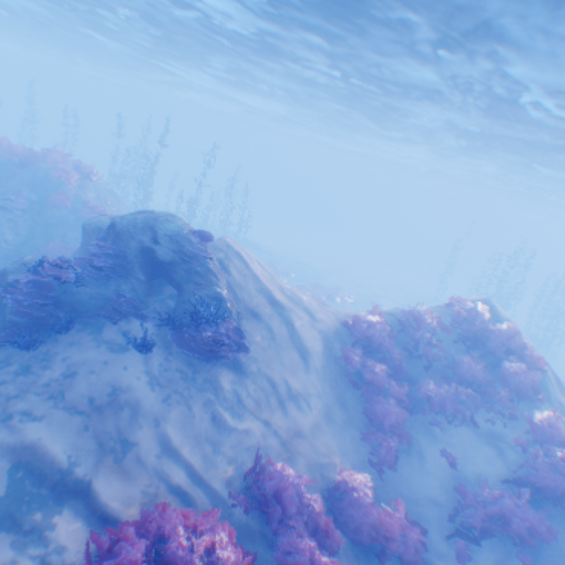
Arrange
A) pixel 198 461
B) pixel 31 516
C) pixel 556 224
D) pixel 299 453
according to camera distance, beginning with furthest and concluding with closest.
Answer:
pixel 556 224
pixel 299 453
pixel 198 461
pixel 31 516

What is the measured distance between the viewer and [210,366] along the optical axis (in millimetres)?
10647

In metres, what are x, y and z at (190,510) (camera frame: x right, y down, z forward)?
(-1.47, 3.56, 7.76)

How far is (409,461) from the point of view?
41.0 ft

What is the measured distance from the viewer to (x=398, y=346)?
1492 cm

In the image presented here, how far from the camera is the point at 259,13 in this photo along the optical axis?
64.5ft

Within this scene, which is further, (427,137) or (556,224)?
(556,224)

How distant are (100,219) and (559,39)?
48.0 ft

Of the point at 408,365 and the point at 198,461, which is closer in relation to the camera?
the point at 198,461

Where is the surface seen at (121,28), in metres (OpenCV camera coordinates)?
(-10.33, -16.27, 29.90)

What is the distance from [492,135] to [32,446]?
29.7 m

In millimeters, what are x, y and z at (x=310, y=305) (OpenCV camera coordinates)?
(721, 615, 13958)

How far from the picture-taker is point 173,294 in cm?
1149

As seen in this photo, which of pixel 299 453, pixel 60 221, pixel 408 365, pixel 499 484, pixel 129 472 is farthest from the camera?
pixel 60 221

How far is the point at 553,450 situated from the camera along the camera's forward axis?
41.5 ft

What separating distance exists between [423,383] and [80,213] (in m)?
16.1

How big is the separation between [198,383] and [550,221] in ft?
256

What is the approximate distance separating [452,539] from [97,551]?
25.9 ft

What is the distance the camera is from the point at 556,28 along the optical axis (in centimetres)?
1402

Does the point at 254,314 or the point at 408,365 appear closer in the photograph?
the point at 254,314

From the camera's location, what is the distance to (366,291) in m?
41.2

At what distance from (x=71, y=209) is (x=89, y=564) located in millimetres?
17914

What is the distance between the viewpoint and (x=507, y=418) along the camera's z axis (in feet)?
45.5
